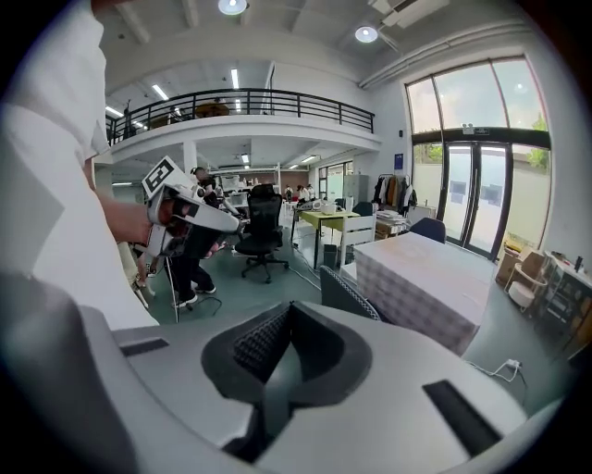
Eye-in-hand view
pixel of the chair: x=348, y=289
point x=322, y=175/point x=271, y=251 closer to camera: Point x=271, y=251
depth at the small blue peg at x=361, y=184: Not in frame
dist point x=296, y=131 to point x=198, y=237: 3.68 m
